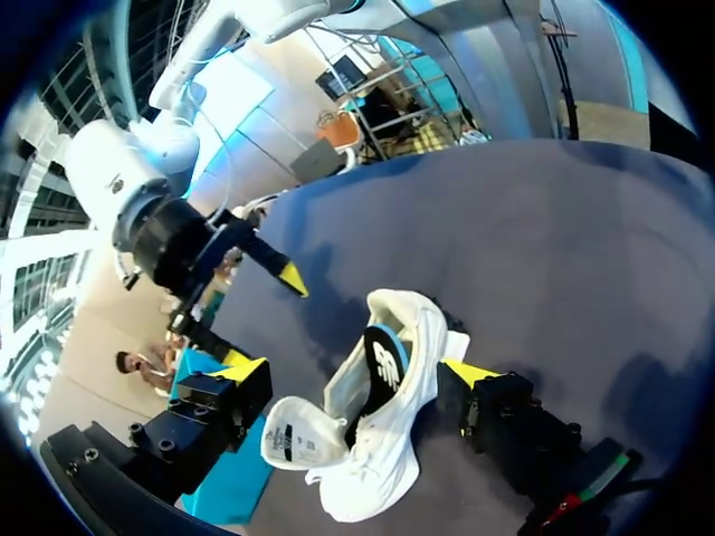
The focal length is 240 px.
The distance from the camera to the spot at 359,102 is 1.930 metres.
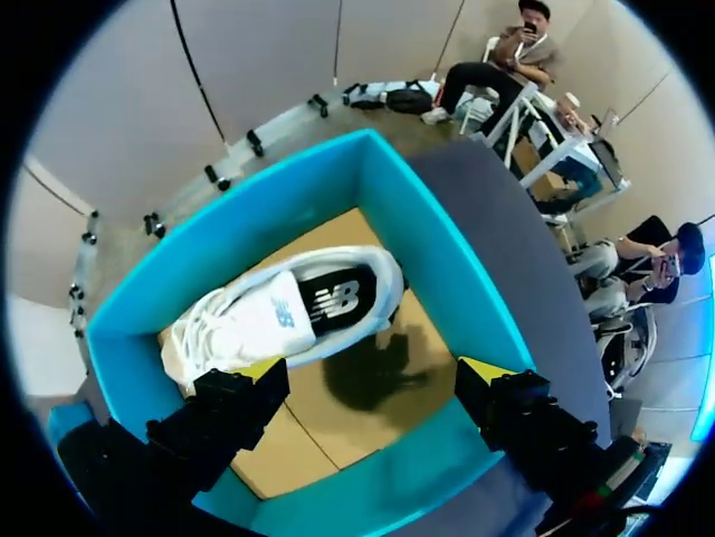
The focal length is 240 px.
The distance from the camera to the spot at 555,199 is 0.915 metres.
